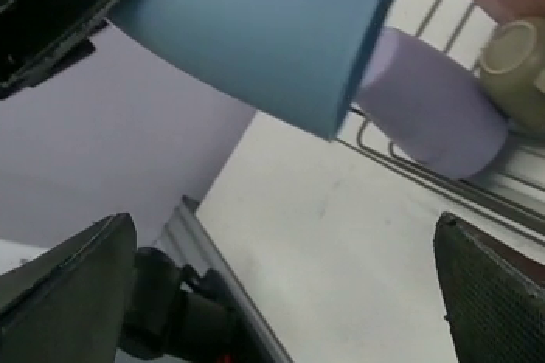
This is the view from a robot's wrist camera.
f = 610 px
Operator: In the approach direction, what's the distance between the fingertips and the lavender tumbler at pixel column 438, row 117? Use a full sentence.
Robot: In the gripper's forward direction, the gap from the tips to the lavender tumbler at pixel column 438, row 117 measures 18.7 centimeters.
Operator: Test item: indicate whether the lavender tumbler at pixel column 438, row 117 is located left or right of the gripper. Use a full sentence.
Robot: With respect to the fingers, the lavender tumbler at pixel column 438, row 117 is located on the right.
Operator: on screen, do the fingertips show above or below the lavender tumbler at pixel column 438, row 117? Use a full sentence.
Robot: The fingertips appear below the lavender tumbler at pixel column 438, row 117 in the image.
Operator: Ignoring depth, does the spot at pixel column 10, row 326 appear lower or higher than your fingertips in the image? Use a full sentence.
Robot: The spot at pixel column 10, row 326 is lower in the image.
